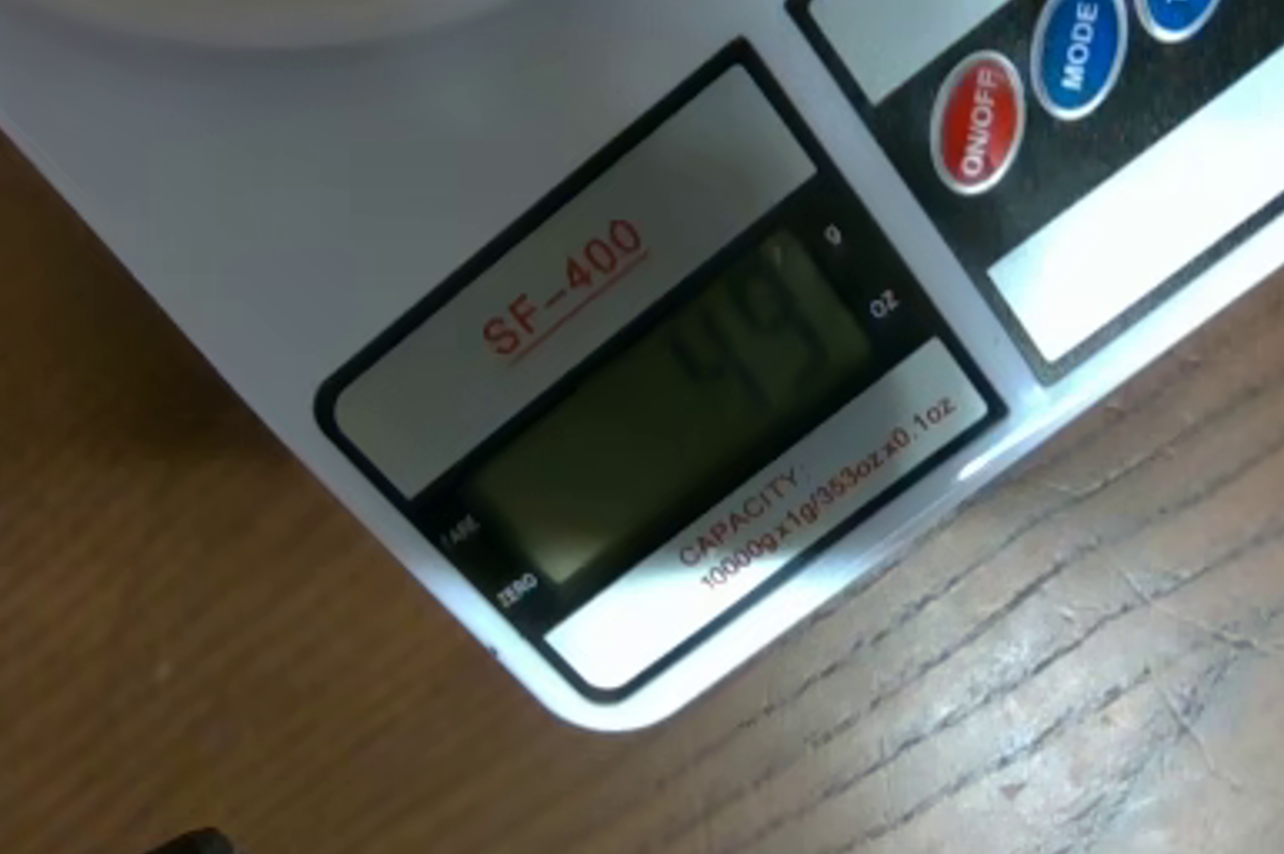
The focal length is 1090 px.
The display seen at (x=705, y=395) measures 21 mm across.
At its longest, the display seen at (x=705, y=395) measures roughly 52 mm.
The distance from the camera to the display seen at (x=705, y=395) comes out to 136 mm.
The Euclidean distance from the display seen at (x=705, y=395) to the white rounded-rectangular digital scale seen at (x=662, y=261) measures 17 mm.
